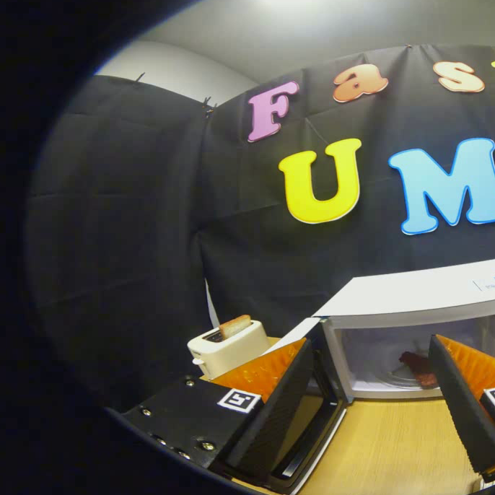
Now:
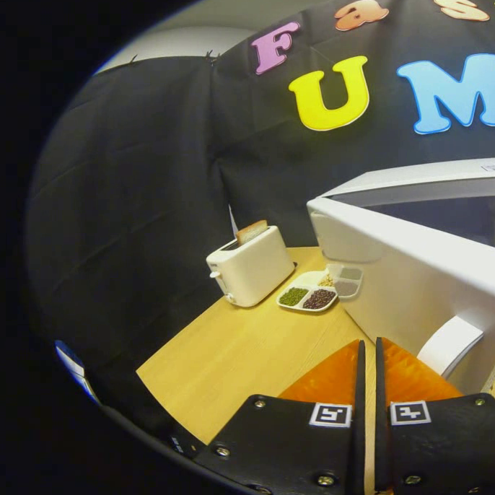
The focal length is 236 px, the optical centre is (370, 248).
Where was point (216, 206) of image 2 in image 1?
[194, 283]
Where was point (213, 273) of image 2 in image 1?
[196, 360]
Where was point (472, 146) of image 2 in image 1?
[457, 244]
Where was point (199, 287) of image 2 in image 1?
[170, 358]
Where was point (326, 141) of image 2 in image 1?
[311, 231]
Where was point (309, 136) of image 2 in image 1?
[295, 226]
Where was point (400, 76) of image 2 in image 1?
[392, 167]
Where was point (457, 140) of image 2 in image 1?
[442, 238]
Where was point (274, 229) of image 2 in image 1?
[258, 324]
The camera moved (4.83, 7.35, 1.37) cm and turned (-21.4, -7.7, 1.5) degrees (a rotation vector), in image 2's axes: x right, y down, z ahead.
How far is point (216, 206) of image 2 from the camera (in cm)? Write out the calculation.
Match in image 1: (194, 283)
Lens distortion: too large to triangulate
Estimated depth ≈ 85.9 cm
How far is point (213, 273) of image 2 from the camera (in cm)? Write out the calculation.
Match in image 1: (196, 360)
Lens distortion: too large to triangulate
Estimated depth ≈ 47.5 cm
